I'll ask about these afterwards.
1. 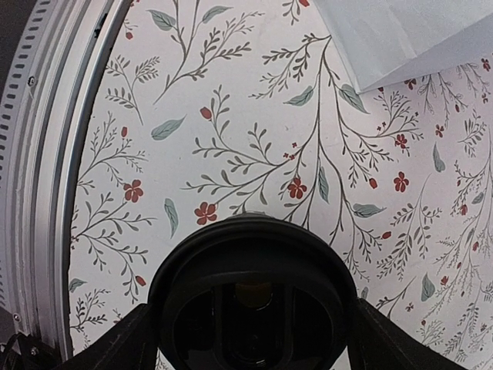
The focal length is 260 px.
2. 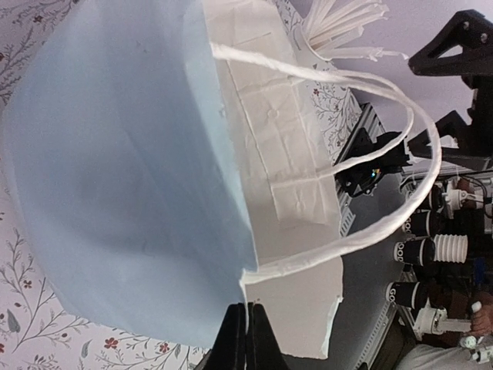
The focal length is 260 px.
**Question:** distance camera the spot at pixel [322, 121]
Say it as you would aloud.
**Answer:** Twenty-two inches.

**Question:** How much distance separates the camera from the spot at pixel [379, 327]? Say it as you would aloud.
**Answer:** Twenty-five inches.

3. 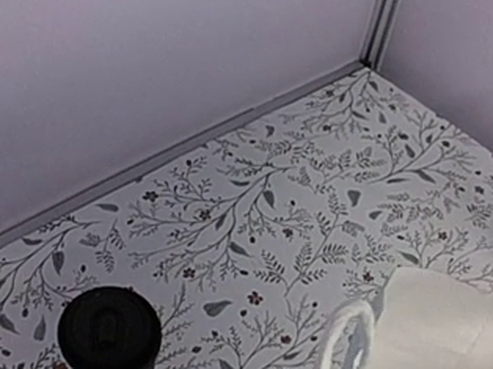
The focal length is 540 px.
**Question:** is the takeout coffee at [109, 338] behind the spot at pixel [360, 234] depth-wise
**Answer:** No.

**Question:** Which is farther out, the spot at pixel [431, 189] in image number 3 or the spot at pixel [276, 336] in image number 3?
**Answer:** The spot at pixel [431, 189] in image number 3.

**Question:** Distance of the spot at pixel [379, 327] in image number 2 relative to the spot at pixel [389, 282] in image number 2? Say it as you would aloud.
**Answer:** Six inches.

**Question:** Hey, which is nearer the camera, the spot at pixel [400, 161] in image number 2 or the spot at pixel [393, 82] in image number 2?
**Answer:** The spot at pixel [400, 161] in image number 2.

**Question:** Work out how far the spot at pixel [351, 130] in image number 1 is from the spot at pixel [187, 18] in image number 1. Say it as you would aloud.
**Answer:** Seven inches.

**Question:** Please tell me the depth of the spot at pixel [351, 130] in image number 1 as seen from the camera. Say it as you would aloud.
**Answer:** Eight inches.

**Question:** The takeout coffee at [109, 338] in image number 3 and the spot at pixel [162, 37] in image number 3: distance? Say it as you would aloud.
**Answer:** Fourteen inches.

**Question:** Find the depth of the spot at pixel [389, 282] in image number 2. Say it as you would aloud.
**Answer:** Twenty-seven inches.

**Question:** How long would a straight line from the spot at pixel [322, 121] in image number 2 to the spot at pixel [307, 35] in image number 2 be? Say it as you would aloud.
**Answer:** Eight inches.

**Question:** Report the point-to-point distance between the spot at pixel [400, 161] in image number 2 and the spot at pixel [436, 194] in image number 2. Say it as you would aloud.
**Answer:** Fifteen inches.

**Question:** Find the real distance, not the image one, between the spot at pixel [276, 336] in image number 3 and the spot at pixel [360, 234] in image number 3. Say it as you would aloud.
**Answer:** Seven inches.

